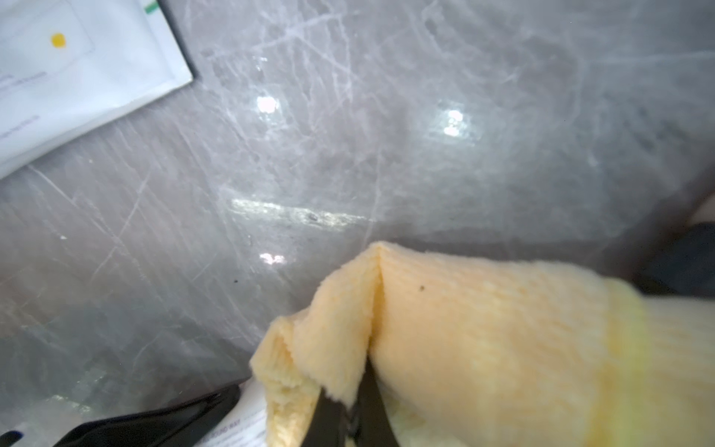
Of the spot at (200, 73) and the spot at (115, 297), the one with the larger depth is the spot at (115, 297).
Of the spot at (167, 392) and the spot at (245, 249), the one with the larger depth is the spot at (167, 392).
The estimated depth of the spot at (308, 28) from the camera is 81 mm.
The distance from the camera to the spot at (492, 97) is 75 mm.
Measured from the camera, the spot at (266, 103) is 89 mm away.
A string stretched from the spot at (308, 28) to the spot at (167, 392) would measure 182 mm.
